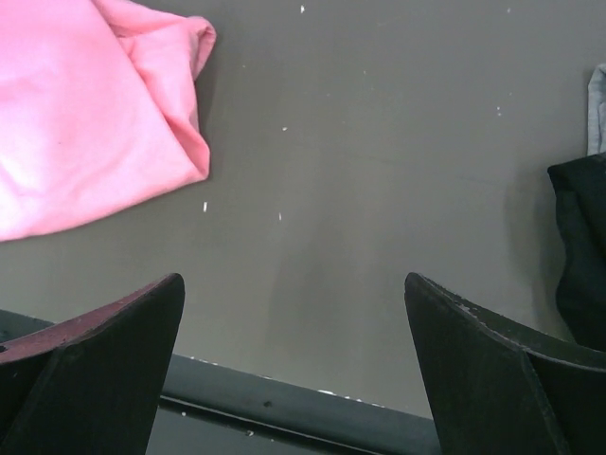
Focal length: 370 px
[request] The grey cloth seen at (x=597, y=118), relative to the gripper: left side or right side?
[reply] Right.
[request] would 30cm of forward travel leave the gripper short of the grey cloth seen at (x=597, y=118)
[reply] No.
